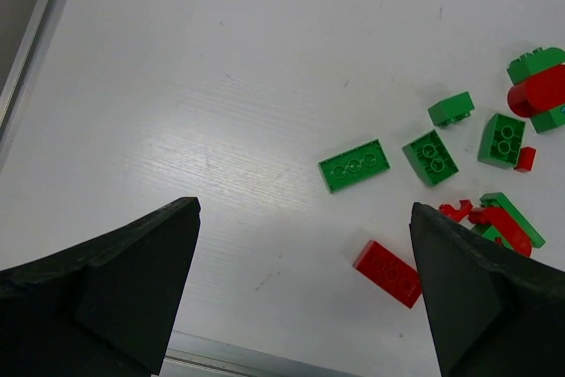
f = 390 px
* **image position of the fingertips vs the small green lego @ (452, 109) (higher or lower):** Lower.
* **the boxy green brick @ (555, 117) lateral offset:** Right 0.238 meters.
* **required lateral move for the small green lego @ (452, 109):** Right.
